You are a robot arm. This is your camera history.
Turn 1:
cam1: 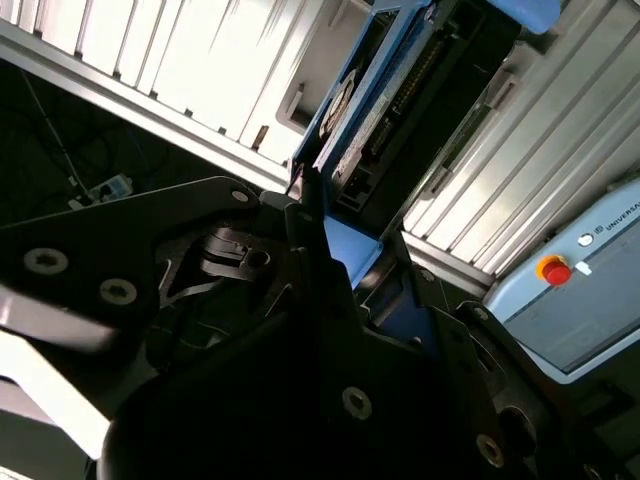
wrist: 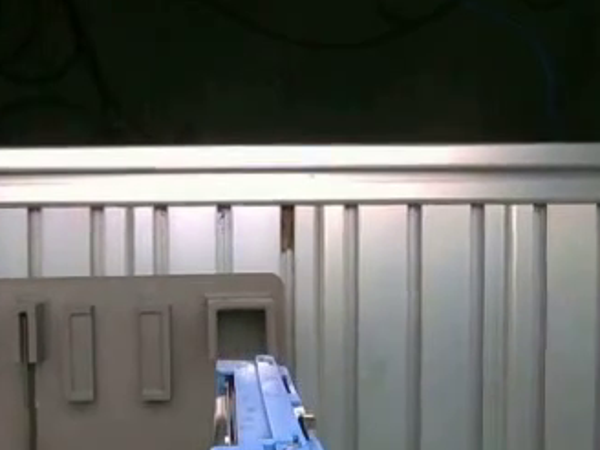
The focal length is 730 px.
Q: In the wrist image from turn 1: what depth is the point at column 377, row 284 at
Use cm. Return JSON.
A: {"value_cm": 46.1}
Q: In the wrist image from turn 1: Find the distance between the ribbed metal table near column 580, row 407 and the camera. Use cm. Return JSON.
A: {"value_cm": 47.2}
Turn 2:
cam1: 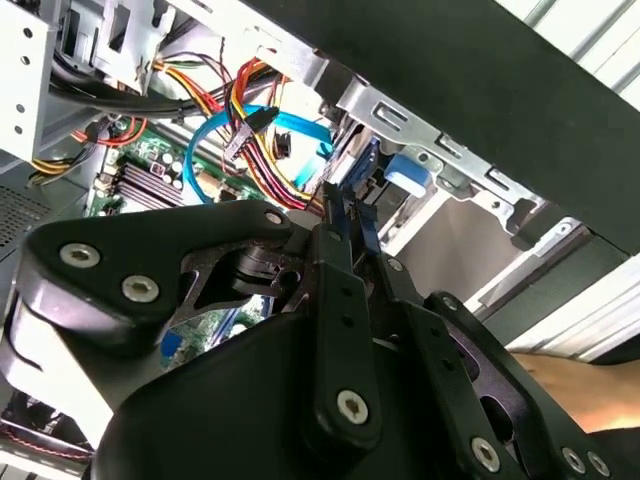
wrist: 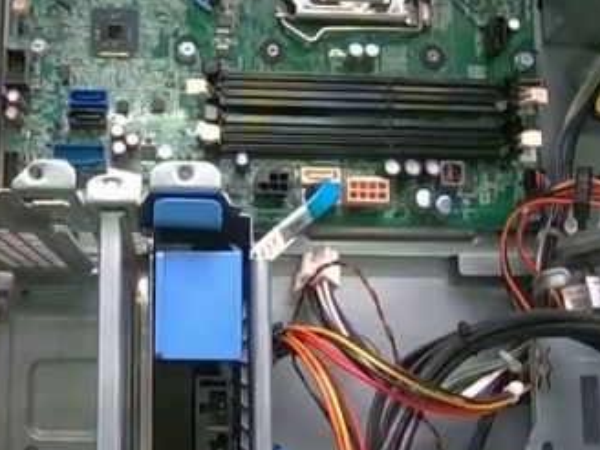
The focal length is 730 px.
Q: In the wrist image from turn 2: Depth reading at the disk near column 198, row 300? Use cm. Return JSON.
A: {"value_cm": 17.6}
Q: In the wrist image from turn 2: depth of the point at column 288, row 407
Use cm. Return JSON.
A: {"value_cm": 32.6}
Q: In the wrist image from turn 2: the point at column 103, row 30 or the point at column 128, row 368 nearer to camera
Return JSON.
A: {"value": "point at column 128, row 368"}
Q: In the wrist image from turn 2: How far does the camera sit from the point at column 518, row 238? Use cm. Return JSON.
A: {"value_cm": 33.1}
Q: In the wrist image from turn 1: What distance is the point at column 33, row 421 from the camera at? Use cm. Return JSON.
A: {"value_cm": 42.1}
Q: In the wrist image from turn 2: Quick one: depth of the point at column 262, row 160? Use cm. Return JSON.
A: {"value_cm": 33.2}
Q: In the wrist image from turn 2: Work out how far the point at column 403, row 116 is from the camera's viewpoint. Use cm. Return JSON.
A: {"value_cm": 34.4}
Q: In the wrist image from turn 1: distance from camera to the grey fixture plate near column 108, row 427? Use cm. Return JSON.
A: {"value_cm": 42.9}
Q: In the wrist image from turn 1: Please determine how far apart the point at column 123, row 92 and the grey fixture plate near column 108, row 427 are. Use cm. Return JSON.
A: {"value_cm": 91.6}
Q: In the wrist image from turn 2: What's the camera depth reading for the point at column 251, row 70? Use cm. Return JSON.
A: {"value_cm": 33.9}
